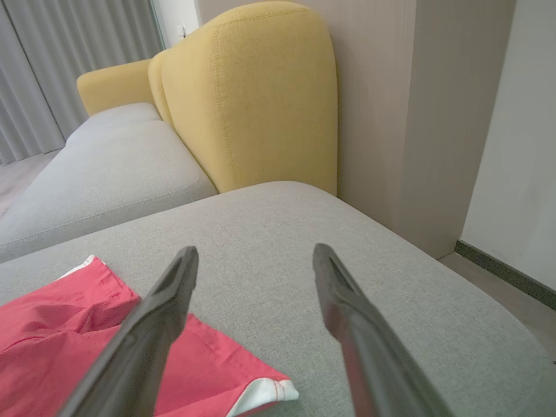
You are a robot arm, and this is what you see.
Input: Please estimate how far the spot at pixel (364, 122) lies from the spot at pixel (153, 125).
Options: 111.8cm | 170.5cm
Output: 111.8cm
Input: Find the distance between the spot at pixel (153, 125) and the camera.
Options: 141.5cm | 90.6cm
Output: 141.5cm
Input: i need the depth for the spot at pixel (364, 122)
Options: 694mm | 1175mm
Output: 694mm
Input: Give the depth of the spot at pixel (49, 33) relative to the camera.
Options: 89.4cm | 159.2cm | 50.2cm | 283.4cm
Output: 283.4cm
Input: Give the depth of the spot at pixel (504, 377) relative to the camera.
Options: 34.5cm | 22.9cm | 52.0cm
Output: 22.9cm
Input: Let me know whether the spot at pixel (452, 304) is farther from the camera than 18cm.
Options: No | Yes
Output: Yes
